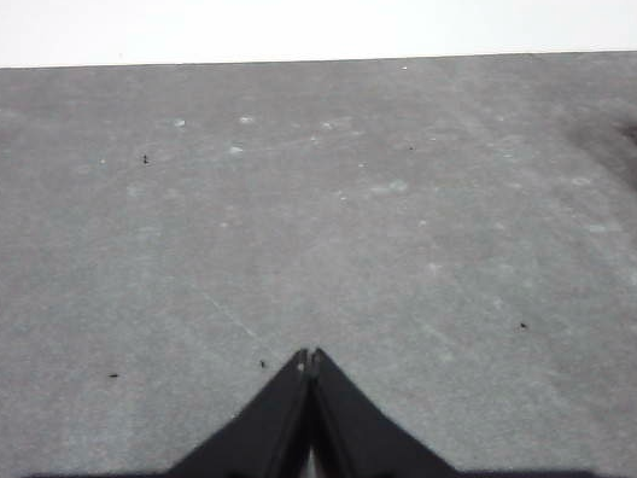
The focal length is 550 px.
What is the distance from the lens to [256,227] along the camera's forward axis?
1.251 feet

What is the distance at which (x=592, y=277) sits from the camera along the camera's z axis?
0.346m

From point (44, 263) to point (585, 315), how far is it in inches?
12.80

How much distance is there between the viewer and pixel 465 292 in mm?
329

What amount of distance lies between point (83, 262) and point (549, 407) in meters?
0.276

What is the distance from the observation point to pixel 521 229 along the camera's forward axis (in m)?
0.391

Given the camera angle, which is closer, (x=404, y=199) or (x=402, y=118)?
(x=404, y=199)

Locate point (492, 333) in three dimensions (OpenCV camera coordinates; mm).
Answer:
(95, 52, 300)

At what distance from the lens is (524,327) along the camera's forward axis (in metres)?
0.305

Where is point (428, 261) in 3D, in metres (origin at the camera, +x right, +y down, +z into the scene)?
(0.071, 0.015, 0.355)

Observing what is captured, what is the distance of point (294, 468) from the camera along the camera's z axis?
10.3 cm

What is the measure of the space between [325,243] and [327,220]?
0.030 meters

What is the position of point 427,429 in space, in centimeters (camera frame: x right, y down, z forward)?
(4.9, 8.6, 24.6)

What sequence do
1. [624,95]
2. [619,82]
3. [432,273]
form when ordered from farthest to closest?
[619,82], [624,95], [432,273]

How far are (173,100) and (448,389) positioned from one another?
0.442m

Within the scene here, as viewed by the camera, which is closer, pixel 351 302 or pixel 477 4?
pixel 351 302

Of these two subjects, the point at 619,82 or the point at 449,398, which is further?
the point at 619,82

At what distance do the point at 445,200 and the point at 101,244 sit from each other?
9.83 inches

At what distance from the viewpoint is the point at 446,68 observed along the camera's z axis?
704 millimetres

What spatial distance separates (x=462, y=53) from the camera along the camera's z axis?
0.757m

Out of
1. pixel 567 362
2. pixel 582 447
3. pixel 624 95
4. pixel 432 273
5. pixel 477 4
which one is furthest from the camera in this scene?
pixel 477 4

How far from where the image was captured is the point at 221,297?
12.47 inches

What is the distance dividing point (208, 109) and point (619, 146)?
0.396 meters
